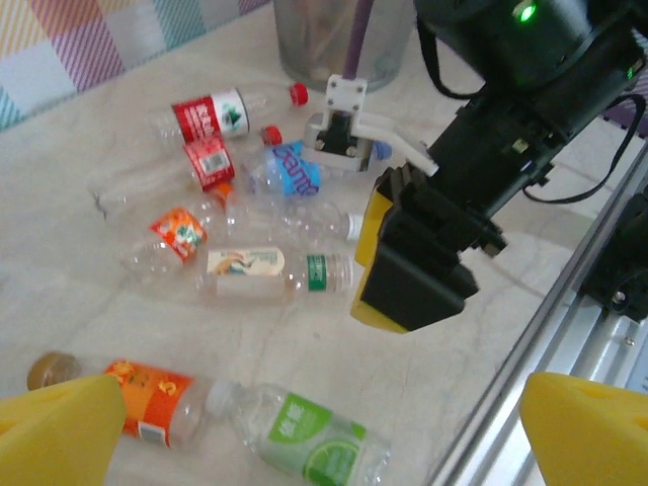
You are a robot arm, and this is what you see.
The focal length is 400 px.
**Suppose the crushed orange-label bottle seen at (181, 231) was accidentally set down in the blue-label bottle seen at (294, 167)'s spot. To return it, should it go left or right in this view?**
Left

**When the gripper slides sideways to push the crushed orange-label bottle seen at (181, 231), which side of the gripper leads, left or right, from the camera's view?**
Left

